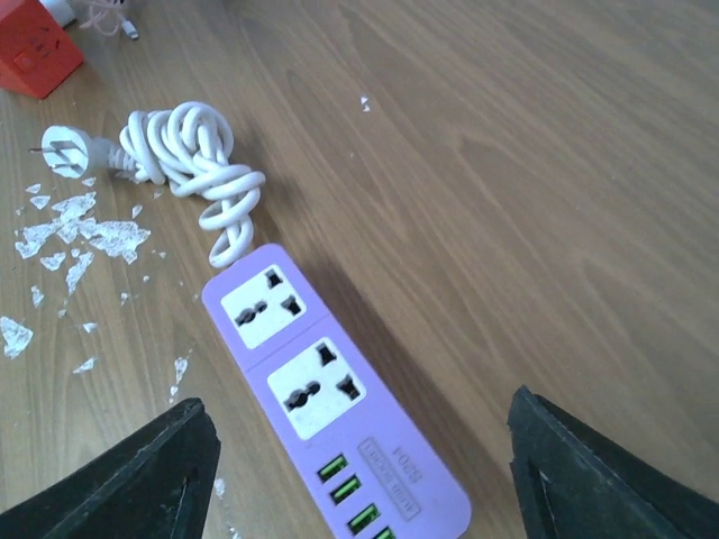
**Question:** Across and up/down, how far is the red plug seen at (38, 55) from where the TCP is pointing? Use a full sentence.
**Answer:** Before approaching the red plug seen at (38, 55), the arm must first move 27.4 cm left and 7.3 cm up.

**Question:** Could you tell me how far to the left or right the lilac plastic socket block seen at (333, 414) is from the fingers? Use a full sentence.
**Answer:** The arm's lateral step to align the jaws with the lilac plastic socket block seen at (333, 414) is 1.2 cm left.

**Question:** How much does the wrist need to advance for the fingertips to be even with the red plug seen at (38, 55)? Use a full sentence.
**Answer:** The gripper's remaining advance to be level with the red plug seen at (38, 55) is 34.0 cm.

**Question:** Measured only along the gripper's pointing direction, how far away from the fingertips is the lilac plastic socket block seen at (333, 414)? Use a full sentence.
**Answer:** To be level with the lilac plastic socket block seen at (333, 414), the gripper must still advance 6.7 cm.

